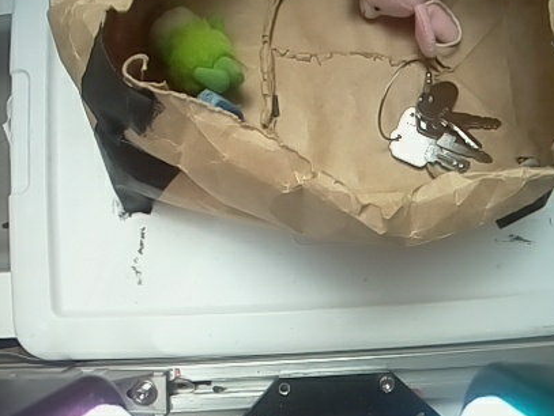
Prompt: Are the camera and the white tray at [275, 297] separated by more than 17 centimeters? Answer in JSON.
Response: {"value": true}

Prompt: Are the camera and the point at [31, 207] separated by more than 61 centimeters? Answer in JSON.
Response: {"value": false}

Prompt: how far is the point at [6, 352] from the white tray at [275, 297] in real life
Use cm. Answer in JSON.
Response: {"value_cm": 18.0}

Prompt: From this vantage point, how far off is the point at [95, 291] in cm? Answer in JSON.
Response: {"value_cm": 27.5}

